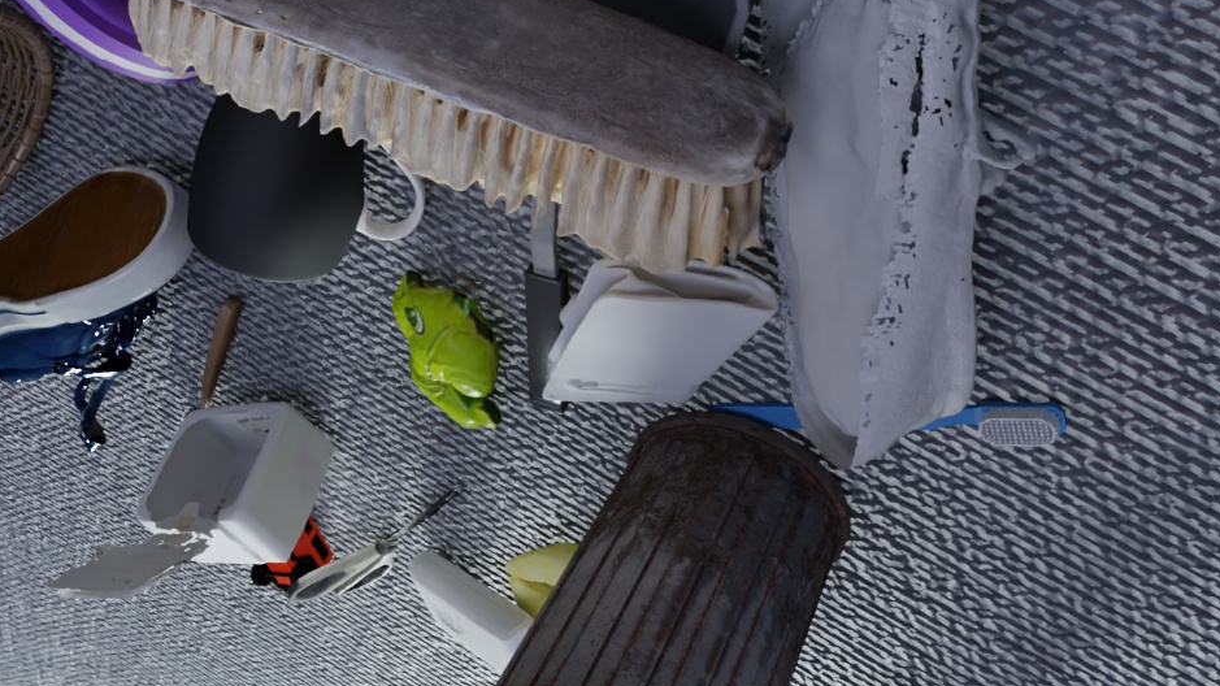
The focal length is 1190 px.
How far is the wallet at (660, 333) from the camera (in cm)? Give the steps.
Edges: (562, 309), (772, 317)
Actual span across the line of sight ≈ 9.8 cm
Span in the image = √((772 - 562)² + (317 - 309)²) = 210 px
Distance = focal length × actual span / span in the image = 1190 × 9.8 / 210 = 55.5 cm
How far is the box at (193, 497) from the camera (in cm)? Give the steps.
Edges: (286, 403), (126, 599)
Actual span across the line of sight ≈ 16.1 cm
Span in the image = √((286 - 126)² + (599 - 403)²) = 253 px
Distance = focal length × actual span / span in the image = 1190 × 16.1 / 253 = 75.7 cm
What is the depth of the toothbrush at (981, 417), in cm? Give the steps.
Edges: (713, 408), (1066, 422)
Actual span across the line of sight ≈ 16.7 cm
Span in the image = √((1066 - 713)² + (422 - 408)²) = 353 px
Distance = focal length × actual span / span in the image = 1190 × 16.7 / 353 = 56.3 cm
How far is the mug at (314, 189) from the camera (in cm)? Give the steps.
Edges: (188, 191), (424, 191)
Actual span across the line of sight ≈ 11.8 cm
Span in the image = 424 - 188 = 236 px
Distance = focal length × actual span / span in the image = 1190 × 11.8 / 236 = 59.5 cm
